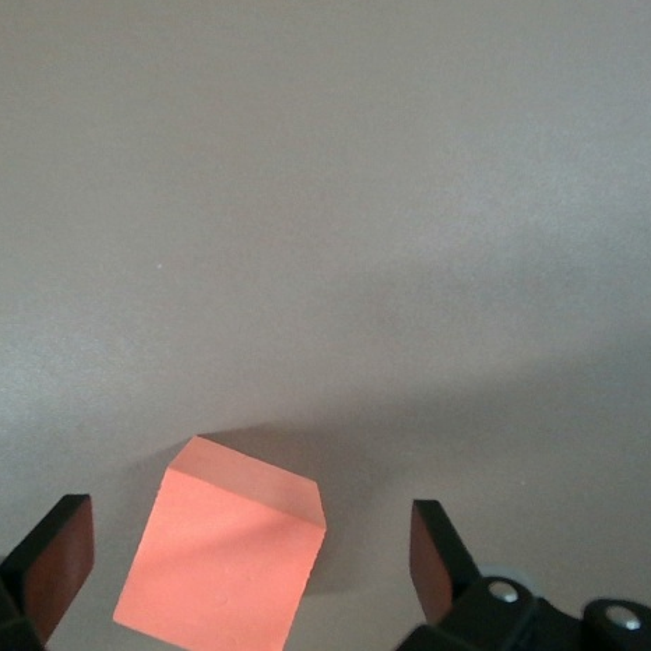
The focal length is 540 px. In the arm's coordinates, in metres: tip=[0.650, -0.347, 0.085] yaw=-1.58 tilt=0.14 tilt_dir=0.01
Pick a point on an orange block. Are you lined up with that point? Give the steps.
Orange block: pixel (224, 560)
Going straight down, the gripper lands at: (259, 491)
Gap right in the picture ~ -0.013 m
Gap up in the picture ~ -0.023 m
Picture right, in the arm's axes = (cos(yaw), sin(yaw)) = (cos(-1.58), sin(-1.58)) = (-0.009, -1.000)
Picture up, in the arm's axes = (-sin(yaw), cos(yaw)) = (1.000, -0.009)
Move = gap right * picture right + gap up * picture up = -0.013 * (-0.009, -1.000) + (-0.023) * (1.000, -0.009) = (-0.023, 0.013) m
New position = tip + move = (0.650, -0.347) + (-0.023, 0.013) = (0.627, -0.334) m
Length of the move = sqrt((-0.023)**2 + 0.013**2) = 0.026 m
Lined up (within 0.02 m)? 0.026 >= 0.02, so no
